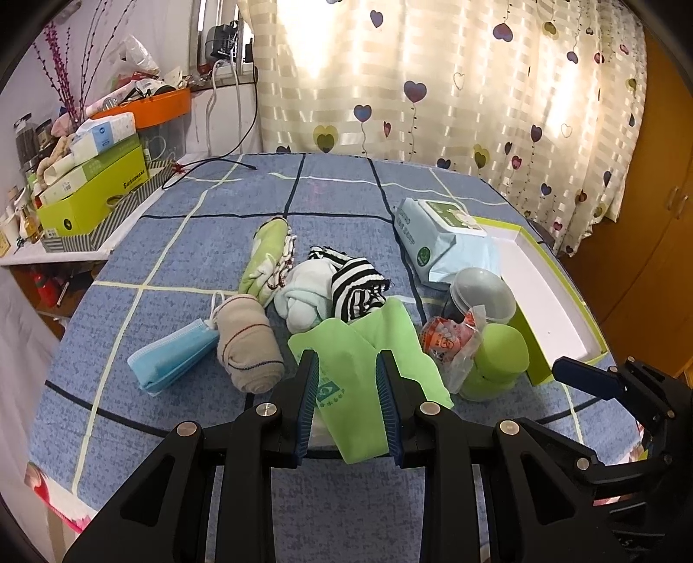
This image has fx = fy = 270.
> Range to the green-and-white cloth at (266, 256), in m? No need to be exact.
0.24m
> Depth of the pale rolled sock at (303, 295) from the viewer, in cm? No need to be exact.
23cm
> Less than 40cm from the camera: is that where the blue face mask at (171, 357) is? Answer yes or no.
Yes
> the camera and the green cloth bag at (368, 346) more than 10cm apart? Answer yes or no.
Yes
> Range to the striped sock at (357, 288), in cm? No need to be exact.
22cm
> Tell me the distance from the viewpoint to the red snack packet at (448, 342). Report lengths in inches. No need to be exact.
8in
